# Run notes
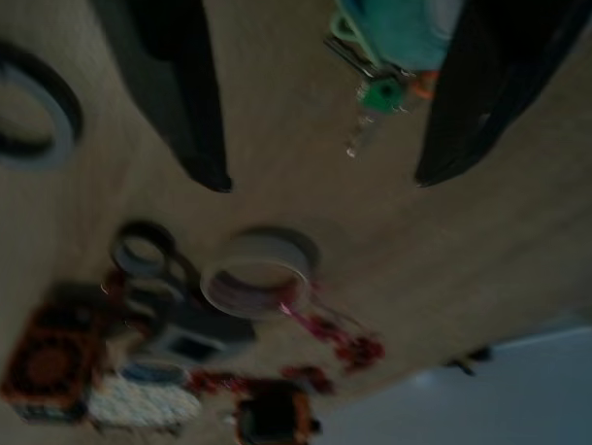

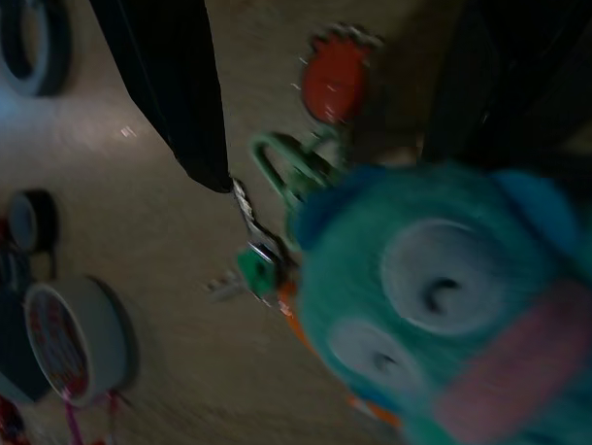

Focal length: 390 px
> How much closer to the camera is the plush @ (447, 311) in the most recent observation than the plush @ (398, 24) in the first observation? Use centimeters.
6.6
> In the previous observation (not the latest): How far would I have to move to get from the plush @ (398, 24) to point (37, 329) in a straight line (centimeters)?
34.2
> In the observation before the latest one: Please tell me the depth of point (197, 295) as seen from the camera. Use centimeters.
32.6
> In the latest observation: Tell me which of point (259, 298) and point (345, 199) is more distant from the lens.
point (259, 298)
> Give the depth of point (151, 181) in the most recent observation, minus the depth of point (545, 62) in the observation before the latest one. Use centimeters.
13.1
